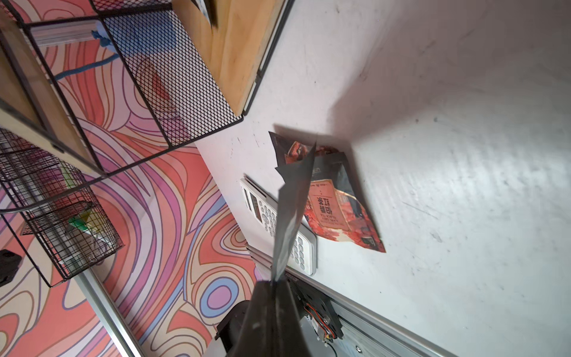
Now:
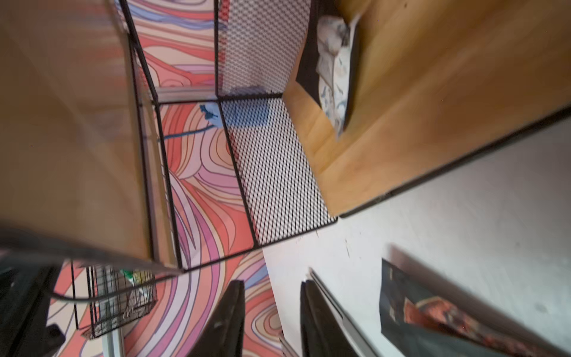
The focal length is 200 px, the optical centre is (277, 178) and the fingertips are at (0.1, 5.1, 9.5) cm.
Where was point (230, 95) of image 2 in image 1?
[112, 9]
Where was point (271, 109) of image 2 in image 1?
[172, 26]
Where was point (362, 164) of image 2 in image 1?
[235, 54]
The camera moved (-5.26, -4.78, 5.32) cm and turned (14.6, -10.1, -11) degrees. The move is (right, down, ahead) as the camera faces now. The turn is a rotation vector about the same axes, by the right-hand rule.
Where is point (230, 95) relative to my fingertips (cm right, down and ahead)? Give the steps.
Match in image 1: (112, 9)
Lens distortion: small, but non-square pixels can throw off triangulation
Depth ≈ 23.2 cm
Right of the camera ≈ -5.4 cm
Down from the camera ≈ -9.0 cm
From the fingertips = (right, down, depth) − fingertips = (-5.4, -9.0, 23.2) − (0.1, 5.1, 9.5) = (-5.5, -14.1, 13.7) cm
If I closed now, would that point be between the fingertips? no
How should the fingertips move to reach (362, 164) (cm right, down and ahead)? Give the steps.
Match in image 1: (235, 54)
Lens distortion: small
With the camera's turn undone = (235, 54) rotated by (-14.6, 10.1, 11) degrees = (290, 115)
Parallax in x = 290 − 362 = -72 px
Pixels from centre = 290 − 277 = 13 px
Depth = (focal length × move right − pixels from centre × move ahead) ÷ parallax = (200 × (-5.26) − 13 × 5.32) ÷ (-72) = (-1052 − 69.16) ÷ (-72) = -1121.16 ÷ (-72) = 15.6 cm
Right of the camera = (x − centre x) × depth ÷ focal length = (362 − 277) × 15.6 ÷ 200 = 6.6 cm
Down from the camera = (y − centre y) × depth ÷ focal length = (164 − 178) × 15.6 ÷ 200 = -1.1 cm
From the fingertips = (right, down, depth) − fingertips = (6.6, -1.1, 15.6) − (0.1, 5.1, 9.5) = (6.5, -6.2, 6.1) cm
If I closed now, would that point be between the fingertips? no
